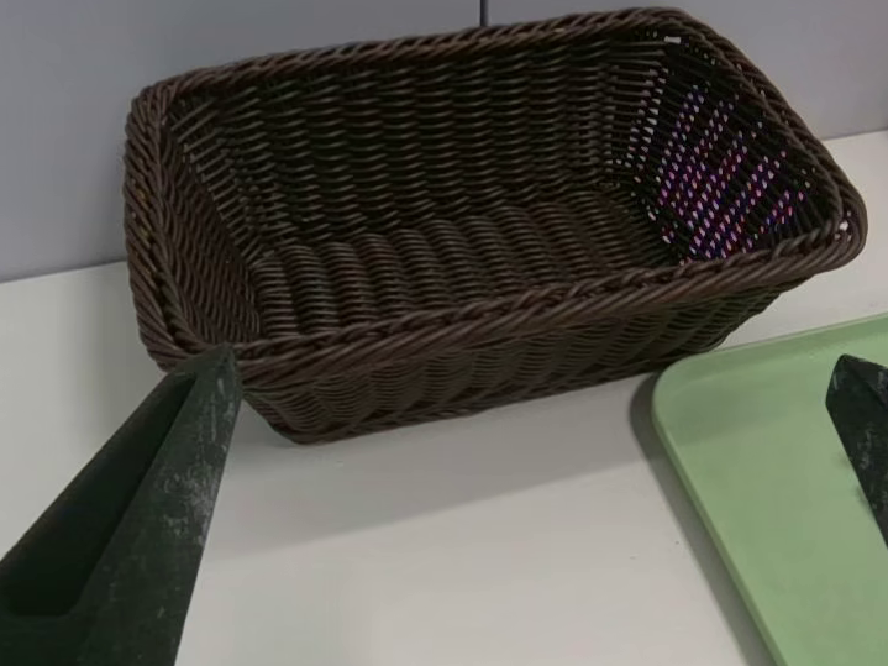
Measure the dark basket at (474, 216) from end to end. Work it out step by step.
Physical size ≈ 29.9 cm
Opposite edges: (132, 279), (824, 148)
Size in pixels = √((824 − 132)² + (279 − 148)²) = 704 px
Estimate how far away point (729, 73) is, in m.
0.395
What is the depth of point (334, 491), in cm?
36.4
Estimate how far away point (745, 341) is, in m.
0.421
